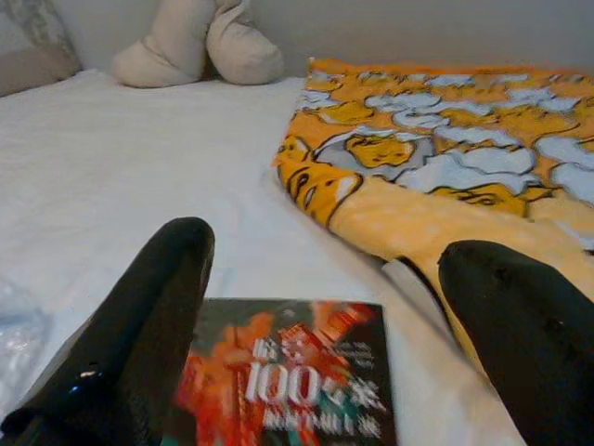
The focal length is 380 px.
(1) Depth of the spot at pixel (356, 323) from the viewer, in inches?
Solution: approximately 10.1 inches
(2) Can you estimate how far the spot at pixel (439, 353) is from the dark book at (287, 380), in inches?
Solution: approximately 4.0 inches
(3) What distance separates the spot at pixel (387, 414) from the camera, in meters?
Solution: approximately 0.206 meters
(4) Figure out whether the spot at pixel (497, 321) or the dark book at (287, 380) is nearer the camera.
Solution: the spot at pixel (497, 321)
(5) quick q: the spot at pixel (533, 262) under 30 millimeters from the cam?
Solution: no
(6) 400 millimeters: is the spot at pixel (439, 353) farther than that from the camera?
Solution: no
